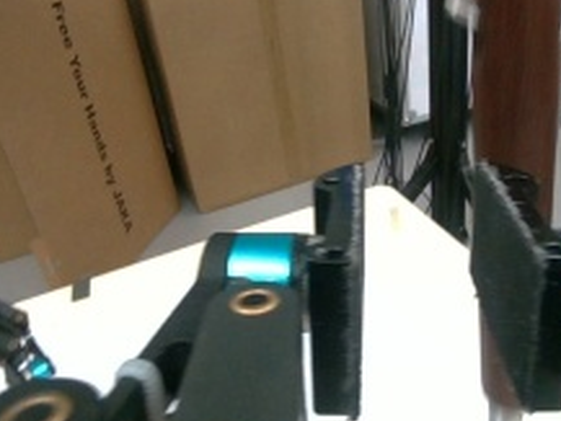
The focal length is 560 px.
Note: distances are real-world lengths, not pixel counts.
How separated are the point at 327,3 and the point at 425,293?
5.159ft

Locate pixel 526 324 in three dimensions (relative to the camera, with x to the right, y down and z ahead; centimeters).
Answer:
(3.5, 1.6, 7.7)

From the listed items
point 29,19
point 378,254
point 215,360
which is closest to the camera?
point 215,360

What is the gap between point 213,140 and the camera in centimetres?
198.4

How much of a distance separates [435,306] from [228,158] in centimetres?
152.3

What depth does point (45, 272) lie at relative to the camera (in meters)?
1.603

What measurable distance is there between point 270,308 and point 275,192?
6.902 feet

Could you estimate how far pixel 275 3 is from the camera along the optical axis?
1.872 meters

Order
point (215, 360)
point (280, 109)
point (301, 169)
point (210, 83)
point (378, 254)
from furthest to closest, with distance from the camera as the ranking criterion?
point (301, 169)
point (280, 109)
point (210, 83)
point (378, 254)
point (215, 360)

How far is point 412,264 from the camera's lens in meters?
0.673

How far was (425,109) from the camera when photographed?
2216 mm

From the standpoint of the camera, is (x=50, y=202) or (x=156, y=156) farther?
(x=156, y=156)

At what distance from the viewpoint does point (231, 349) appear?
62mm

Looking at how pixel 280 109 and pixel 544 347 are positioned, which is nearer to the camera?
pixel 544 347

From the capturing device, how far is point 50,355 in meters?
0.622

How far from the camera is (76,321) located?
669mm

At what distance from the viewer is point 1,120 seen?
1371 millimetres

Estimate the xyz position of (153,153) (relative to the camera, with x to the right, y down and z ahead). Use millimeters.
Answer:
(-415, -193, 1962)

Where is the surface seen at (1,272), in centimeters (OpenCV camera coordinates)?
(-87.9, 19.6, 194.5)

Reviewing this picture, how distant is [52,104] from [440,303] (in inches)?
49.23

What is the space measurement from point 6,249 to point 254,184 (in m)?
0.836

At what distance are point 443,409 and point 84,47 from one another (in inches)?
57.15

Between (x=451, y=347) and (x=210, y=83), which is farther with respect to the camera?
(x=210, y=83)
